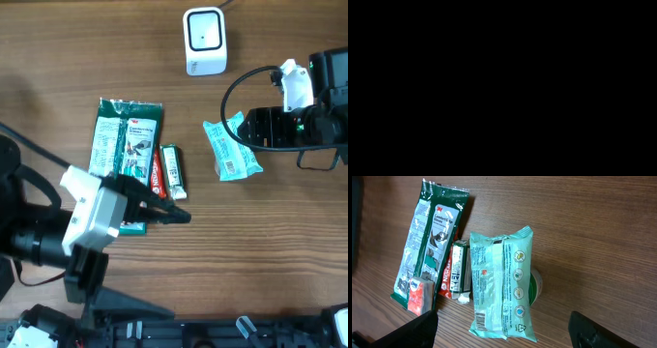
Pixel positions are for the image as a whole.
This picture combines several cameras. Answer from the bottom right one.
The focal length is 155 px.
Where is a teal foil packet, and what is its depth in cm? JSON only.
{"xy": [502, 286], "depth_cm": 16.9}
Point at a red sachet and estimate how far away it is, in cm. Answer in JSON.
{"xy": [448, 275], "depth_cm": 31.6}
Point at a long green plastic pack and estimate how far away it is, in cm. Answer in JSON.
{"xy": [433, 238], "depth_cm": 32.5}
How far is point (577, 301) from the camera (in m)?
0.24
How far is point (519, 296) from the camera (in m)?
0.16
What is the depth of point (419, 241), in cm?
35.3
